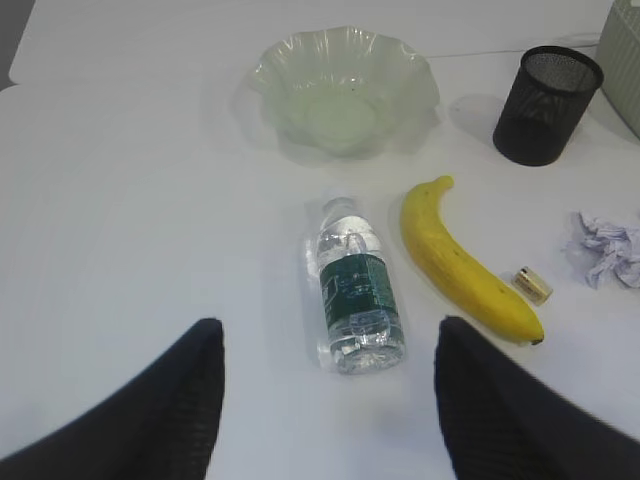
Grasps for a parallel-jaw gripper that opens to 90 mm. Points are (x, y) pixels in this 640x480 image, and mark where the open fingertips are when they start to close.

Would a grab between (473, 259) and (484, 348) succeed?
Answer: Yes

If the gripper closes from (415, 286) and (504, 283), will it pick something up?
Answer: Yes

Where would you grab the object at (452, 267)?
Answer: [[395, 270], [472, 250]]

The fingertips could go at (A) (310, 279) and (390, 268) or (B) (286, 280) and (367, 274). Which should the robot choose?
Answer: A

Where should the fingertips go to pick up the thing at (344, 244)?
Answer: [[306, 277], [394, 268]]

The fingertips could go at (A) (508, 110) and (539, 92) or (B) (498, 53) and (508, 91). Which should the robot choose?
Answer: A

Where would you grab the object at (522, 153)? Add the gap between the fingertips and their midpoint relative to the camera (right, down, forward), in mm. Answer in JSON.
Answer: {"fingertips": [[510, 76], [595, 104]], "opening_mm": 90, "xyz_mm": [248, -144, 533]}

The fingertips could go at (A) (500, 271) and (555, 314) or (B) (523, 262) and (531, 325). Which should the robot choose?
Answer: A

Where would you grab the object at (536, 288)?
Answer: [[508, 271], [553, 308]]

